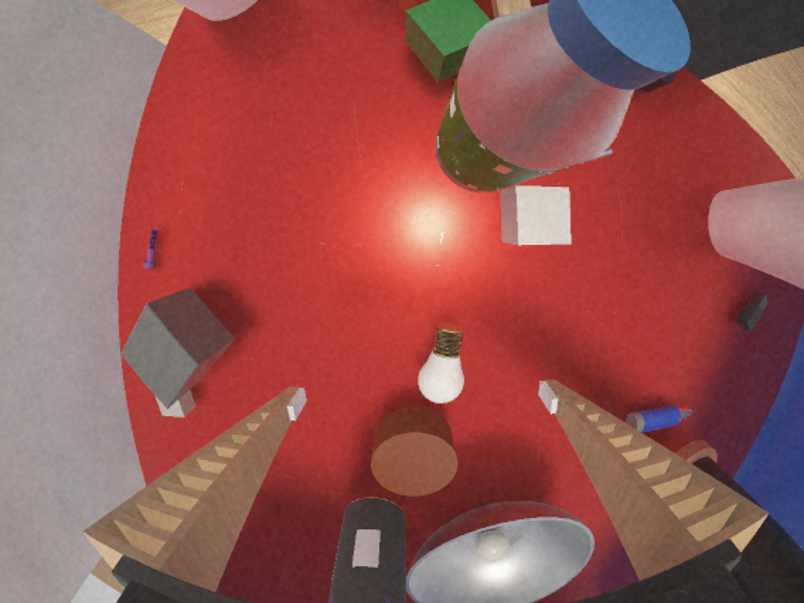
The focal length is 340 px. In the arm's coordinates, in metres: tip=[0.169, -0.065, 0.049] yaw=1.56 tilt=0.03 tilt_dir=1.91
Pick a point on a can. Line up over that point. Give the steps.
Can: pixel (370, 564)
Going straight down, the gripper lands at: (416, 328)
Error right in the picture ≈ -0.036 m
Error up in the picture ≈ -0.143 m
Picture right, in the arm's axes = (cos(yaw), sin(yaw)) = (cos(1.56), sin(1.56)) = (0.011, 1.000)
Picture up, in the arm's axes = (-sin(yaw), cos(yaw)) = (-1.000, 0.011)
Move = error right × picture right + error up × picture up = -0.036 × (0.011, 1.000) + (-0.143) × (-1.000, 0.011) = (0.143, -0.038) m
New position = tip + move = (0.169, -0.065) + (0.143, -0.038) = (0.312, -0.103) m
Distance to move = √(0.143² + (-0.038)²) = 0.148 m
Lined up before the move (within 0.02 m)? 0.148 ≥ 0.02, so no
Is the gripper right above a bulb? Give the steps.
Bulb: pixel (443, 365)
Going straight down, the gripper lands at: (416, 328)
Error right in the picture ≈ 0.015 m
Error up in the picture ≈ -0.016 m
Picture right, in the arm's axes = (cos(yaw), sin(yaw)) = (cos(1.56), sin(1.56)) = (0.011, 1.000)
Picture up, in the arm's axes = (-sin(yaw), cos(yaw)) = (-1.000, 0.011)
Move = error right × picture right + error up × picture up = 0.015 × (0.011, 1.000) + (-0.016) × (-1.000, 0.011) = (0.016, 0.015) m
New position = tip + move = (0.169, -0.065) + (0.016, 0.015) = (0.185, -0.050) m
Distance to move = √(0.016² + 0.015²) = 0.022 m
Lined up (within 0.02 m)? 0.022 ≥ 0.02, so no
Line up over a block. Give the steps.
Block: pixel (535, 215)
Going straight down, the gripper lands at: (416, 328)
Error right in the picture ≈ 0.064 m
Error up in the picture ≈ 0.070 m
Picture right, in the arm's axes = (cos(yaw), sin(yaw)) = (cos(1.56), sin(1.56)) = (0.011, 1.000)
Picture up, in the arm's axes = (-sin(yaw), cos(yaw)) = (-1.000, 0.011)
Move = error right × picture right + error up × picture up = 0.064 × (0.011, 1.000) + 0.070 × (-1.000, 0.011) = (-0.069, 0.065) m
New position = tip + move = (0.169, -0.065) + (-0.069, 0.065) = (0.100, 0.000) m
Distance to move = √((-0.069)² + 0.065²) = 0.095 m
Lined up before the move (within 0.02 m)? 0.095 ≥ 0.02, so no
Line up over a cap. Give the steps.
Cap: pixel (414, 452)
Going straight down, the gripper lands at: (416, 328)
Error right in the picture ≈ -0.004 m
Error up in the picture ≈ -0.073 m
Picture right, in the arm's axes = (cos(yaw), sin(yaw)) = (cos(1.56), sin(1.56)) = (0.011, 1.000)
Picture up, in the arm's axes = (-sin(yaw), cos(yaw)) = (-1.000, 0.011)
Move = error right × picture right + error up × picture up = -0.004 × (0.011, 1.000) + (-0.073) × (-1.000, 0.011) = (0.073, -0.005) m
New position = tip + move = (0.169, -0.065) + (0.073, -0.005) = (0.242, -0.070) m
Distance to move = √(0.073² + (-0.005)²) = 0.073 m
Lined up before the move (within 0.02 m)? 0.073 ≥ 0.02, so no
